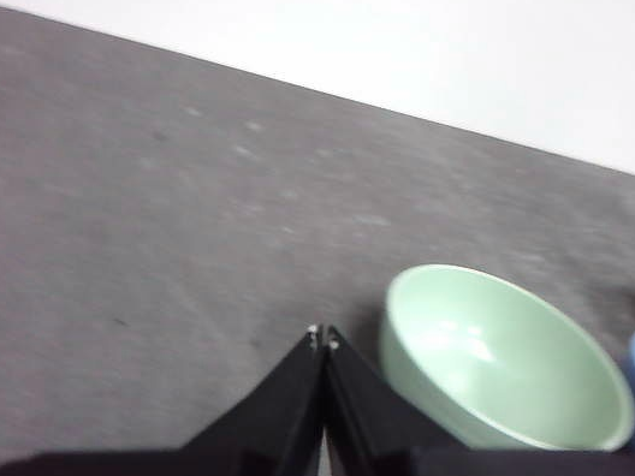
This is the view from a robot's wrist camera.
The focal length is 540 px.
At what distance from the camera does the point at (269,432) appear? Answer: Roughly 8.4 cm.
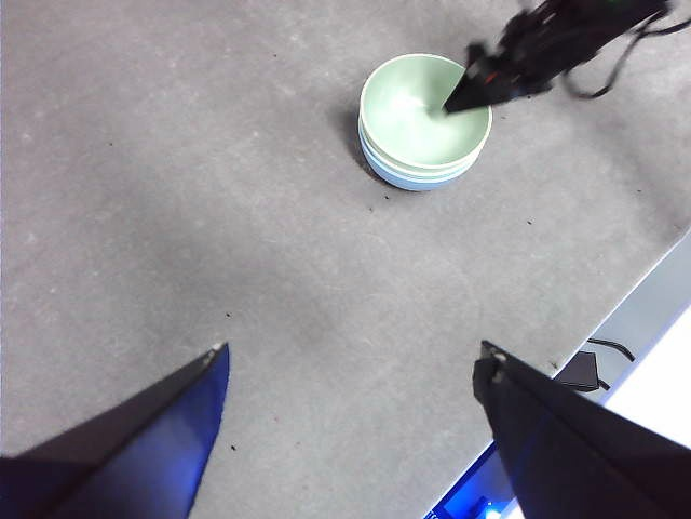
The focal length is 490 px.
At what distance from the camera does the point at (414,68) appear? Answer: Roughly 59.2 cm.
